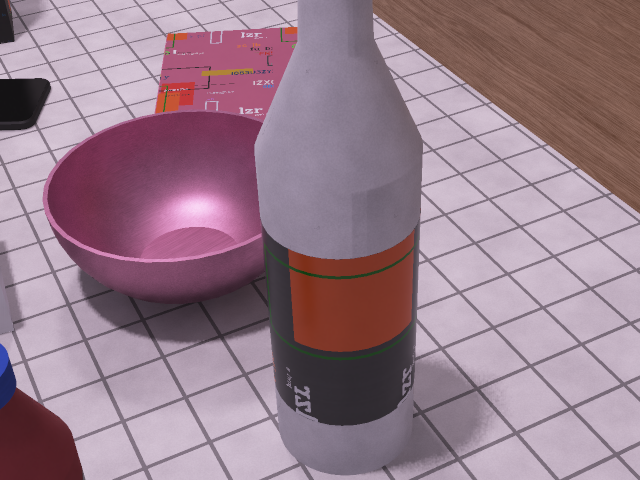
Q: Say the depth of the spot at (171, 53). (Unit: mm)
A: 893 mm
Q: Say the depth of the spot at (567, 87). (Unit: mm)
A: 2131 mm
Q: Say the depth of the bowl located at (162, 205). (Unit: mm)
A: 704 mm
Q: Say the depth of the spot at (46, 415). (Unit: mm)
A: 383 mm
